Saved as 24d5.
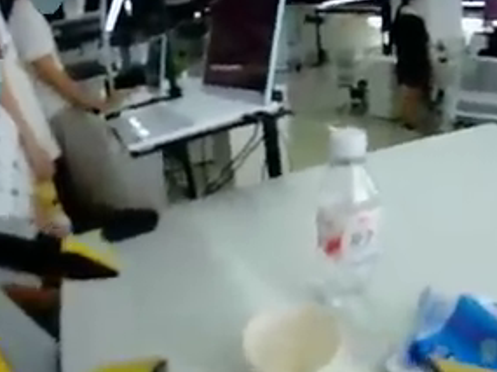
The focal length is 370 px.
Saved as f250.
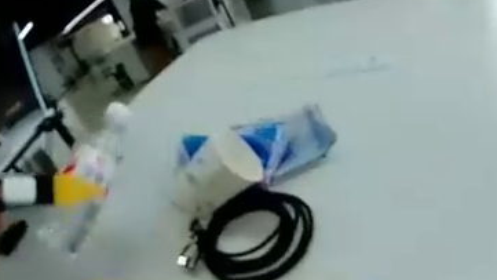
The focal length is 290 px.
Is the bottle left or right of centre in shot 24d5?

Right

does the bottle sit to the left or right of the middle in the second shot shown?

Left

